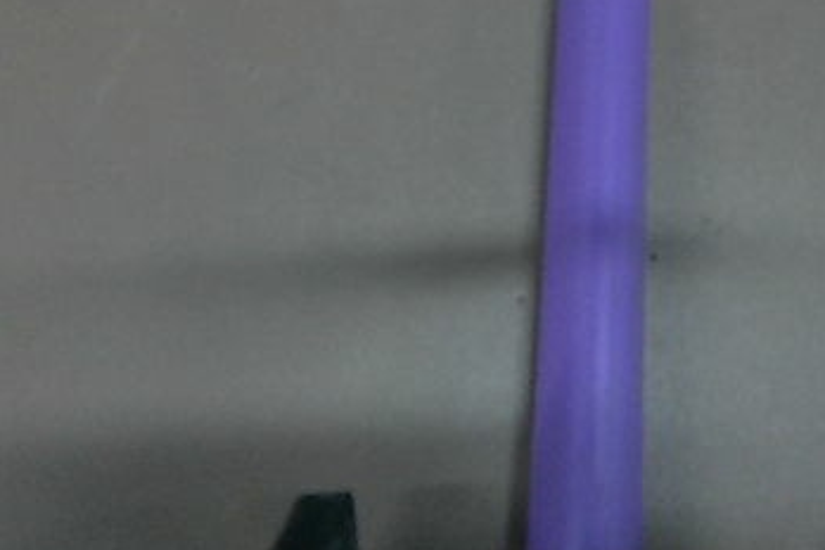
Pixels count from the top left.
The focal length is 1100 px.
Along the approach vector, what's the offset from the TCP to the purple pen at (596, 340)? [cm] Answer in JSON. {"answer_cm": 0.6}
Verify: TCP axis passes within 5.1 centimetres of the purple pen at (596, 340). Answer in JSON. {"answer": true}
